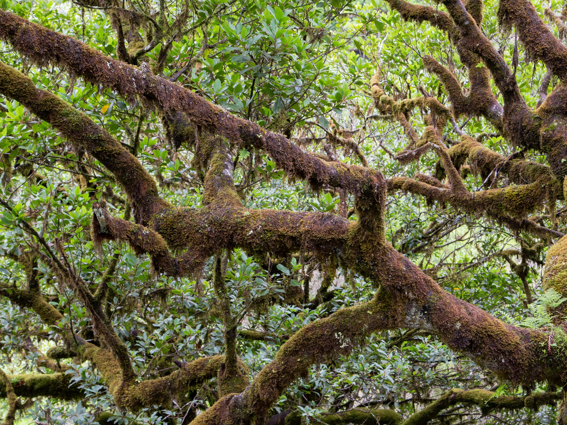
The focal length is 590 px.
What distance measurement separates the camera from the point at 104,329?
458cm

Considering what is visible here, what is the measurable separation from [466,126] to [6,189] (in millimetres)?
6990

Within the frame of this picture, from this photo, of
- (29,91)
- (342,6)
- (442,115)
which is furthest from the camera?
(442,115)

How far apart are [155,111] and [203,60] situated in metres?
1.00

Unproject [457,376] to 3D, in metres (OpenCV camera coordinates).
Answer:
(2.08, 1.95, 7.12)

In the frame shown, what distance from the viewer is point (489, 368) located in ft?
12.3

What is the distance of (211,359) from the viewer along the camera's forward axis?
5189mm

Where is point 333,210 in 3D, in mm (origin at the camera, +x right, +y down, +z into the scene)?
(493, -19, 5759)

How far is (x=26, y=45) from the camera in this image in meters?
3.49

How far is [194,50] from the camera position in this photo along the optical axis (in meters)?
5.33

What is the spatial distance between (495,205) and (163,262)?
3.61 meters

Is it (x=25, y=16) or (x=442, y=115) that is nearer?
(x=25, y=16)

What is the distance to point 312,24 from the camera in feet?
17.2

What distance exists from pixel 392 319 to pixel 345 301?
2.72 m

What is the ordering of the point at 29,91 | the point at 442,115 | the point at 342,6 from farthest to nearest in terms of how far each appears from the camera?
the point at 442,115 → the point at 342,6 → the point at 29,91

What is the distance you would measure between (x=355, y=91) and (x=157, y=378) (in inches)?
185

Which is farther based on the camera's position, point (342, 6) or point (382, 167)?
point (382, 167)

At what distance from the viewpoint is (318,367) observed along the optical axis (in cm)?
553

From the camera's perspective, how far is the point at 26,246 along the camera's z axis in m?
5.75

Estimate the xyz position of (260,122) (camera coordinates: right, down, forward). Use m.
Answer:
(-0.20, -0.80, 5.18)

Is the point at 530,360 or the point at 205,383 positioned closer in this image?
the point at 530,360

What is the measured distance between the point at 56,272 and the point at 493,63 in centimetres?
443

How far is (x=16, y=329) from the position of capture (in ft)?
21.1
